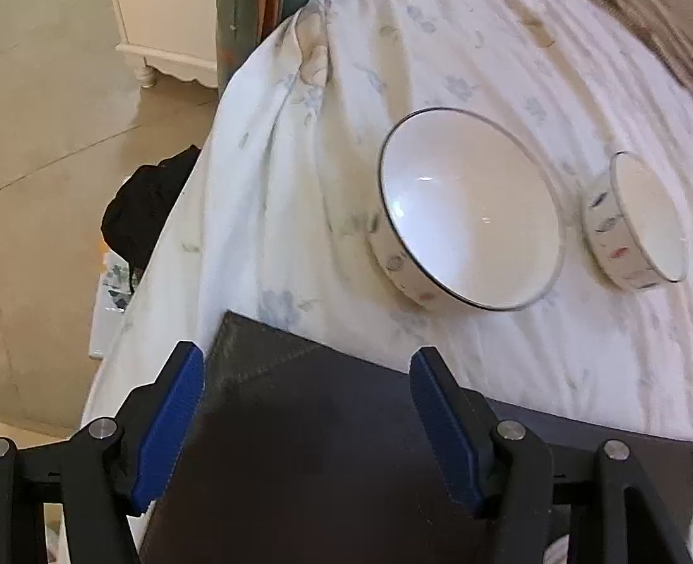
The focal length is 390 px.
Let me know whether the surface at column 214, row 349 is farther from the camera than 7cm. Yes
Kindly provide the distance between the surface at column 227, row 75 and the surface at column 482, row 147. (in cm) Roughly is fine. Around 26cm
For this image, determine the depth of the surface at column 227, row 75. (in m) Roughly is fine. Around 0.33m
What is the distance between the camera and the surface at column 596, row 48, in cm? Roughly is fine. Around 39cm
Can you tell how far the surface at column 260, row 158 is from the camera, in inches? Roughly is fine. Around 8in
